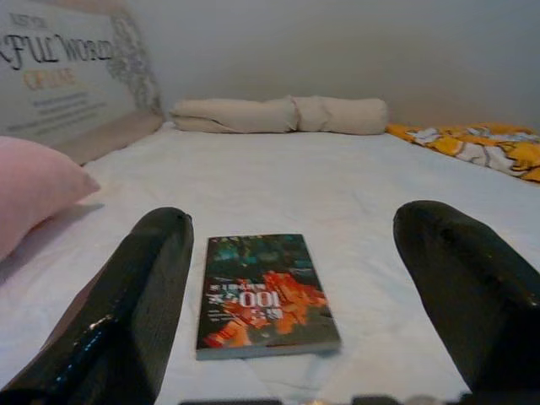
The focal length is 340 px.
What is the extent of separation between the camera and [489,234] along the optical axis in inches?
2.96

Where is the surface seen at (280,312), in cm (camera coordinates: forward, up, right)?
(38.0, -12.5, 1.1)

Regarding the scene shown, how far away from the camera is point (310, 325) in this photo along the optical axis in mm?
364

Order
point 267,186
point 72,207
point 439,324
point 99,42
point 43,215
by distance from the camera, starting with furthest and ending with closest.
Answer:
point 99,42 → point 267,186 → point 72,207 → point 43,215 → point 439,324

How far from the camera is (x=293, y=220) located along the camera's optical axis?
2.006 feet

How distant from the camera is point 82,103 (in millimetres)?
983

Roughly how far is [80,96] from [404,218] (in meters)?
1.100

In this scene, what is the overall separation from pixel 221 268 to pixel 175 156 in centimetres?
61.7

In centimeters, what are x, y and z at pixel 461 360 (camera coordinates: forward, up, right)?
(7.7, -3.6, 4.3)

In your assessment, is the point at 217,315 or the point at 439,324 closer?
the point at 439,324

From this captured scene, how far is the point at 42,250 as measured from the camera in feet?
1.601

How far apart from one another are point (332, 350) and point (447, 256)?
31.1 cm

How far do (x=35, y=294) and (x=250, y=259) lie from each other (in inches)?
10.21

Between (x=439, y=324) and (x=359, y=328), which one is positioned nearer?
(x=439, y=324)

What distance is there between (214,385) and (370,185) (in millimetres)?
593

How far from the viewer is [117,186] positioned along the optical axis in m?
0.756

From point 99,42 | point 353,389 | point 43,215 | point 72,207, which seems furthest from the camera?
point 99,42

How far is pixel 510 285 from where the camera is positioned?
63 millimetres

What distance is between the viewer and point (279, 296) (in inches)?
15.81

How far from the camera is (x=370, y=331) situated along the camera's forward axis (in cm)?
37.4

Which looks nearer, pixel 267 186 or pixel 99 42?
pixel 267 186

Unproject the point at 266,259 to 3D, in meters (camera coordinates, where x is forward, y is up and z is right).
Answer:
(0.470, -0.082, -0.006)

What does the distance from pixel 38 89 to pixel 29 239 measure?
48.8cm
